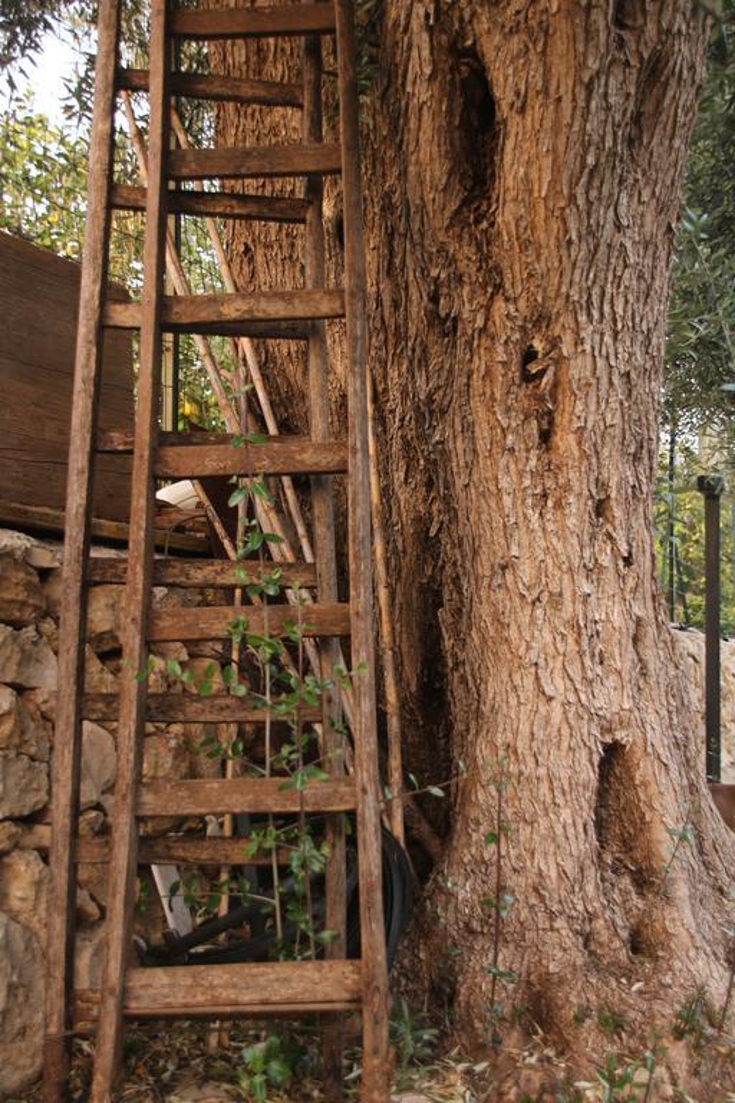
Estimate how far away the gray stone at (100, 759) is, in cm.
276.2
